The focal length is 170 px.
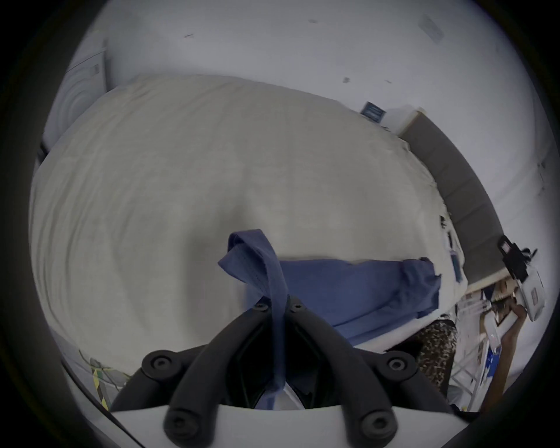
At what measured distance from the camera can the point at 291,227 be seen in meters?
0.310

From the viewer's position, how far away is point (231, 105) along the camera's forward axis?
17.74 inches

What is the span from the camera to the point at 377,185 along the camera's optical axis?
479 mm

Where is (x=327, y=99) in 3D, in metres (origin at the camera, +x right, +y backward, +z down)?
(0.296, -0.813, -0.777)

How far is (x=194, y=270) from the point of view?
8.84 inches

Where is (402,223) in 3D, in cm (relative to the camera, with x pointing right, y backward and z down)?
(39.8, -44.3, -0.2)

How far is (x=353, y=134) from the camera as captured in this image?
0.613m

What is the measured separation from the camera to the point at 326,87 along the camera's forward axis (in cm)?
78.2

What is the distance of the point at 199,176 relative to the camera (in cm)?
29.6

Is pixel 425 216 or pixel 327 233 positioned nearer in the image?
pixel 327 233

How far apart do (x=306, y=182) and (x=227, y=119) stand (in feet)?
0.991

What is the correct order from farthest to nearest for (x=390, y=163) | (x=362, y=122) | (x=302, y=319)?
1. (x=362, y=122)
2. (x=390, y=163)
3. (x=302, y=319)

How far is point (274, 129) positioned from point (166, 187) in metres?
0.337

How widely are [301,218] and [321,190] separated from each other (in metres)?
0.103

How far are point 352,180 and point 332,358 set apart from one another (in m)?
0.468

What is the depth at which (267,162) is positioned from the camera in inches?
14.30

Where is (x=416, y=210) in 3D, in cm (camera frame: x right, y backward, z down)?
(53.7, -50.9, -5.7)

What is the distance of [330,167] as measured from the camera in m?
0.433

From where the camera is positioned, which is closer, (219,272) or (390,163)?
(219,272)

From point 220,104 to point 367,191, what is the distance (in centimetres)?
55.4

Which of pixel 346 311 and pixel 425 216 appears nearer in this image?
pixel 346 311

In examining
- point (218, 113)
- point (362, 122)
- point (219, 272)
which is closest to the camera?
point (219, 272)

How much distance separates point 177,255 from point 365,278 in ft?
1.092
